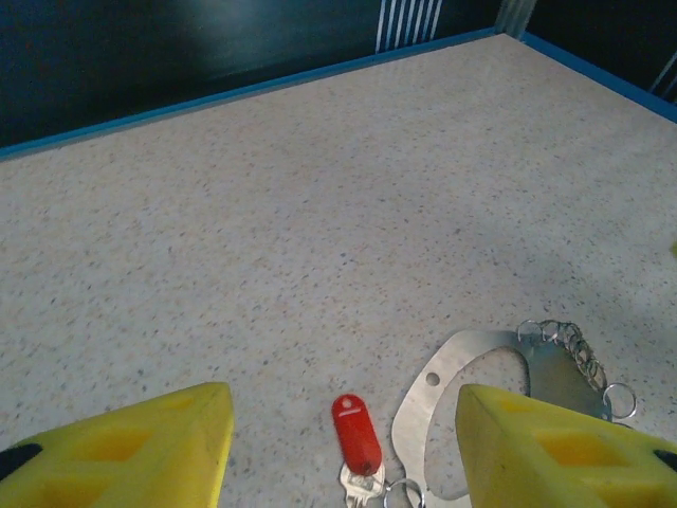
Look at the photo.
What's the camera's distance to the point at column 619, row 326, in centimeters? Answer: 31.7 centimeters
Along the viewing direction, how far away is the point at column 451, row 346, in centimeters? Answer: 29.4 centimeters
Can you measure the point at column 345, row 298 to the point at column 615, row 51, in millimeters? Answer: 609 millimeters
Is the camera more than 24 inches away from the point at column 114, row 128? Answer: no
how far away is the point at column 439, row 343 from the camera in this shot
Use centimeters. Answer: 29.6 centimeters
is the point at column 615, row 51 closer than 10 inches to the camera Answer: no
